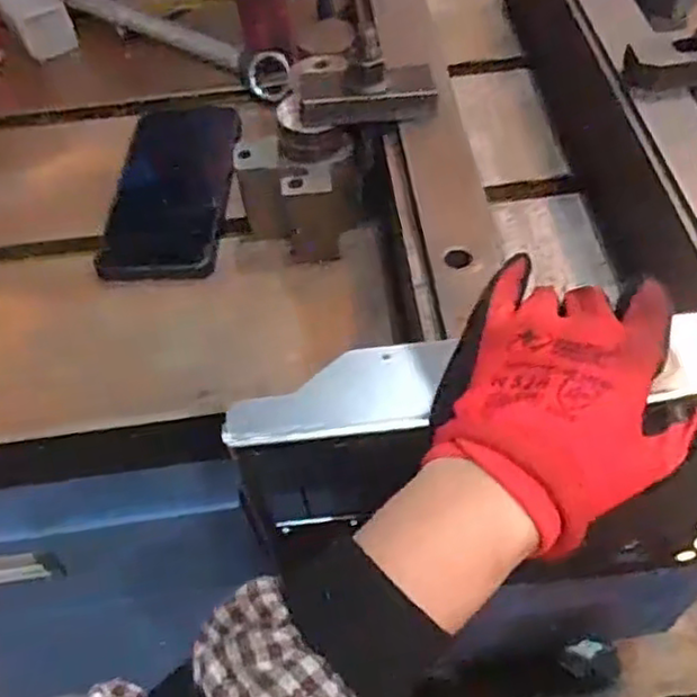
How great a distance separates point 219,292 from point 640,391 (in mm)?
295

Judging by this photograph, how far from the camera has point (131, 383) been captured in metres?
0.476

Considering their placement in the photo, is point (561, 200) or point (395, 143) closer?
point (395, 143)

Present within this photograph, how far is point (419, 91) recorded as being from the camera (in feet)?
1.456

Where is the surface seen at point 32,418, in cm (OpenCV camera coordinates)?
(-19.6, 4.4, 47.1)

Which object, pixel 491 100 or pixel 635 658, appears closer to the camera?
pixel 491 100

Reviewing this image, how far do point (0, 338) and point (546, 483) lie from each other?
1.238ft

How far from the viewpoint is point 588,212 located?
0.505m

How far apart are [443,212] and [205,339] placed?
0.581ft

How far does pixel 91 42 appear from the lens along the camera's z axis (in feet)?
2.252

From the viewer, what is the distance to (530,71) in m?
0.607

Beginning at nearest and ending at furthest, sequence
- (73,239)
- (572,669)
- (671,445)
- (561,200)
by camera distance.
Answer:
(671,445), (561,200), (73,239), (572,669)

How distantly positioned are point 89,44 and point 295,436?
1.675ft

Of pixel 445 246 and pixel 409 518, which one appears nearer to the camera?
pixel 409 518

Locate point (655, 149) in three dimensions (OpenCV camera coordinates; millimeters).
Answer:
(177, -115, 427)

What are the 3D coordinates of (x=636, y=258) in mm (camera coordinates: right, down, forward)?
(183, -57, 469)

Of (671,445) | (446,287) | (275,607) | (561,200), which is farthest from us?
(561,200)

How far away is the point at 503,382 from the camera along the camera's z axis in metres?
0.301

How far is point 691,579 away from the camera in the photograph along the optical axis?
889 mm

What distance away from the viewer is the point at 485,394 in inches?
11.88

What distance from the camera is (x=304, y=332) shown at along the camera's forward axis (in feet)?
1.575

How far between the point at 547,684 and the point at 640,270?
0.758 m

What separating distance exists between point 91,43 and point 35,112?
0.273 ft
